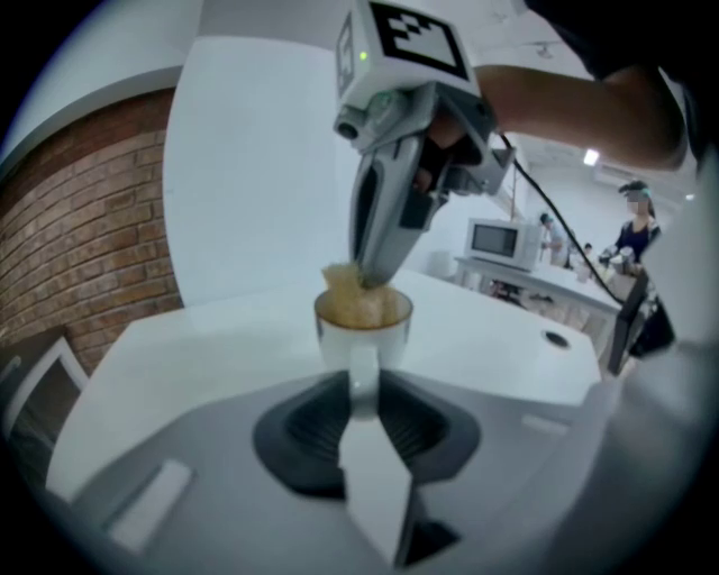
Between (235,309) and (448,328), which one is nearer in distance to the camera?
(448,328)

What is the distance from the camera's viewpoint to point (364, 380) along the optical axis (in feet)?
0.326

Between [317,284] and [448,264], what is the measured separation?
3.802ft

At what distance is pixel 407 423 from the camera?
65mm

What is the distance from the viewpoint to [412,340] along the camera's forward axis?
232 mm

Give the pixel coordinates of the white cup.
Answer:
(363,327)

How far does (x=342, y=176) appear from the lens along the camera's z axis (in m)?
0.575

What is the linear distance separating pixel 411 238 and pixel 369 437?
0.162m

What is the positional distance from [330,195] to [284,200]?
120 millimetres

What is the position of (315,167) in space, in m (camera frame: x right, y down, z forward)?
(-0.113, -0.294, 0.361)

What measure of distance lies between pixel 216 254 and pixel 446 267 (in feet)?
4.466

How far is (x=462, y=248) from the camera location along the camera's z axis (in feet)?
4.307

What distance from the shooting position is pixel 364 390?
0.098m

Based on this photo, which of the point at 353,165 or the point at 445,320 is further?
the point at 353,165

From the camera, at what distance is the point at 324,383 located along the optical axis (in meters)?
0.090

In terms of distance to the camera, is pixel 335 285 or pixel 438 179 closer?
pixel 438 179

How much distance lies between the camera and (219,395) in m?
0.125

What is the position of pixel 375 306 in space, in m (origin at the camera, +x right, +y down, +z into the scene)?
(0.012, 0.015, 0.130)
